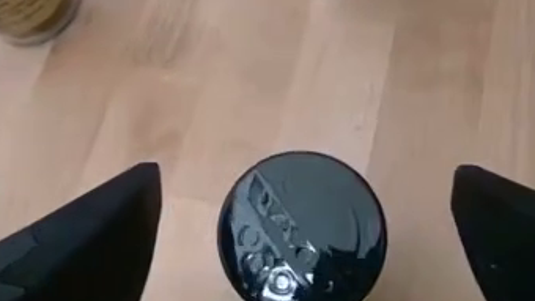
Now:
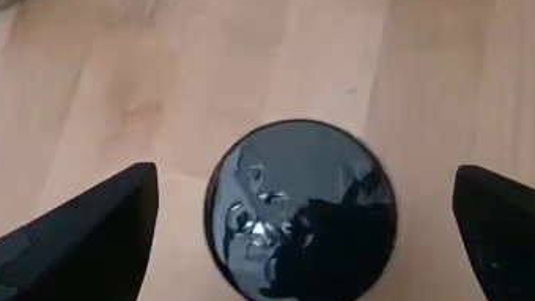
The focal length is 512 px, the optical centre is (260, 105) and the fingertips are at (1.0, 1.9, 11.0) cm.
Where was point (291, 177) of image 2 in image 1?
[296, 205]
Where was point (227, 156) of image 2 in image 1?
[239, 183]
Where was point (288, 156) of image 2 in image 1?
[295, 186]
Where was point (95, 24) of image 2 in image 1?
[121, 60]
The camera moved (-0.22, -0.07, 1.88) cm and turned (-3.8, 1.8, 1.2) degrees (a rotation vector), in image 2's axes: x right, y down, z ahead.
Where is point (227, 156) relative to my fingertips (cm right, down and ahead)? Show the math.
Same point in image 1: (239, 183)
Lens distortion: small
With the camera's turn undone = (239, 183) rotated by (3.8, -1.8, -1.2) degrees = (224, 149)
Disparity in y = 149 − 156 = -7 px, too small to triangulate
Depth by eye ≈ 11.9 cm
Right of the camera = (x − centre x) × depth ÷ focal length = (227 − 260) × 11.9 ÷ 512 = -0.8 cm
Down from the camera = (y − centre y) × depth ÷ focal length = (156 − 105) × 11.9 ÷ 512 = 1.2 cm
From the fingertips = (right, down, depth) − fingertips = (-0.8, 1.2, 11.9) − (1.0, 1.9, 11.0) = (-1.8, -0.7, 0.9) cm
Between the fingers? maybe
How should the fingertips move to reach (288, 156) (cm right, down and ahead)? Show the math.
Same point in image 1: (295, 186)
Lens distortion: small
With the camera's turn undone = (295, 186) rotated by (3.8, -1.8, -1.2) degrees = (280, 151)
Disparity in x = 280 − 288 = -8 px, too small to triangulate
Depth by eye ≈ 11.4 cm
Right of the camera = (x − centre x) × depth ÷ focal length = (288 − 260) × 11.4 ÷ 512 = 0.6 cm
Down from the camera = (y − centre y) × depth ÷ focal length = (156 − 105) × 11.4 ÷ 512 = 1.1 cm
From the fingertips = (right, down, depth) − fingertips = (0.6, 1.1, 11.4) − (1.0, 1.9, 11.0) = (-0.4, -0.8, 0.4) cm
Between the fingers? maybe
